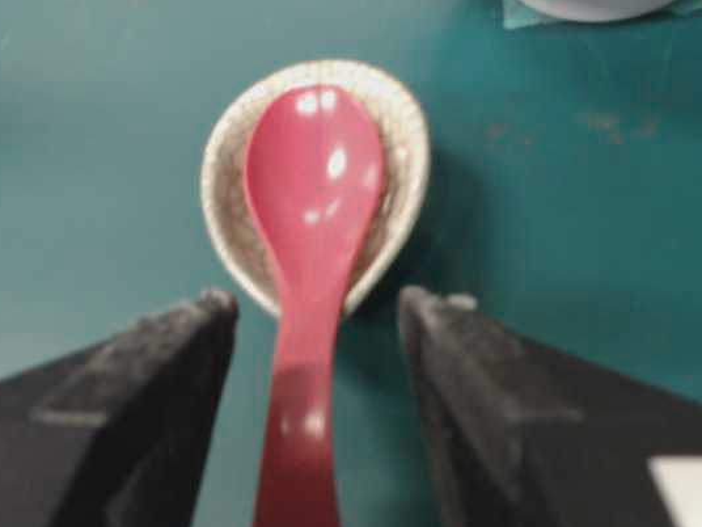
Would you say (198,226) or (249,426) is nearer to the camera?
(249,426)

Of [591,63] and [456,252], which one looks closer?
[456,252]

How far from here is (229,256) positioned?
21.5 cm

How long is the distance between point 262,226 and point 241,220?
12 mm

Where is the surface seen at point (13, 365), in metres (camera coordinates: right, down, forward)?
(-0.094, 0.028, 0.234)

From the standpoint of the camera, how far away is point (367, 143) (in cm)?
23.0

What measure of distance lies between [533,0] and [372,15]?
5.7 cm

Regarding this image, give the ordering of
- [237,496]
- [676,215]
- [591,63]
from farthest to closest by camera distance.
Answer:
[591,63], [676,215], [237,496]

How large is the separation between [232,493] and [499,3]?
0.188 metres

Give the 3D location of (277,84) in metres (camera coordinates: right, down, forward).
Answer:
(-0.021, -0.051, 0.245)

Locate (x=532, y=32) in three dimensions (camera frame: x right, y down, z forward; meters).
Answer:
(0.059, -0.076, 0.282)

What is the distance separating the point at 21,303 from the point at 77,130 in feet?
0.237

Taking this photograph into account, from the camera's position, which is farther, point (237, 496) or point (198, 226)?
point (198, 226)

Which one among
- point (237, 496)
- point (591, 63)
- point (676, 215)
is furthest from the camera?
point (591, 63)

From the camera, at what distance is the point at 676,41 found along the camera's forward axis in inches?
10.56

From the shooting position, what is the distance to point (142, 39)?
31.7cm

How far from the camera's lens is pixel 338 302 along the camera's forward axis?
0.643 feet

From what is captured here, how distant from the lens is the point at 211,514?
198mm

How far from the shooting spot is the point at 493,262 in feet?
0.751

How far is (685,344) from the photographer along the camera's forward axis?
0.205 metres

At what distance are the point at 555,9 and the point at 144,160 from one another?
0.460ft

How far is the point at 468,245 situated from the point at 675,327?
0.057 metres

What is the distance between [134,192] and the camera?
26.8 centimetres
